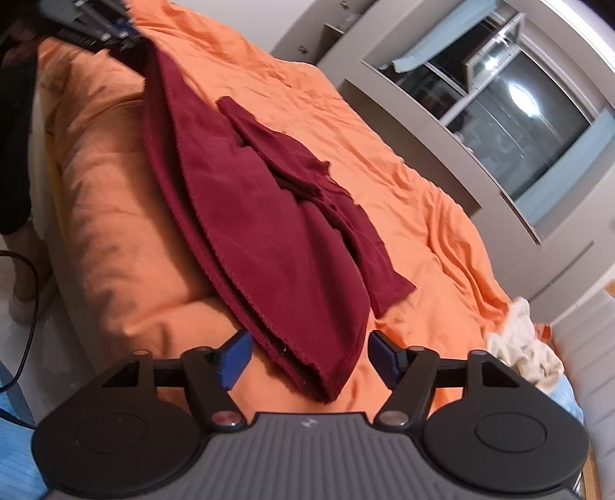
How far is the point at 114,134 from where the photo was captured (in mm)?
185

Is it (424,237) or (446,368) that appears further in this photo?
(424,237)

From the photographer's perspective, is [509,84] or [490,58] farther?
[509,84]

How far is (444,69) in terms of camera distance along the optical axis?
6.386 ft

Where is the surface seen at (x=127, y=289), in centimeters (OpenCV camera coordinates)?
(-10.6, 1.3, 13.9)

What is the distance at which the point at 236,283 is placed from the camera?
0.172m

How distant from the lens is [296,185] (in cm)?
40.2

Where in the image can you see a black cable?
(36, 282)

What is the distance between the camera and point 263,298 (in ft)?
0.580

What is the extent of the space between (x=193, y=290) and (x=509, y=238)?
198.2cm

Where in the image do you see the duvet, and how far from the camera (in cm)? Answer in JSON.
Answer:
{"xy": [384, 154], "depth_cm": 103.5}

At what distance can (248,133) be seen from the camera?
1.426 ft

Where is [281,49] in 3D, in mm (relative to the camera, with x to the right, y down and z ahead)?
(-241, -1732, 1774)

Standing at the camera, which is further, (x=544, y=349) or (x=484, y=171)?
(x=484, y=171)

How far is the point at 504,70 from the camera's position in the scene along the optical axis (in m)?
1.760

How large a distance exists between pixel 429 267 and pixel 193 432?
25.72 inches

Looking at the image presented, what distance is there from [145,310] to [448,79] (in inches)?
111.82

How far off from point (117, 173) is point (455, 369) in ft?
0.773

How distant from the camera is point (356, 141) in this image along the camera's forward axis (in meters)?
1.058
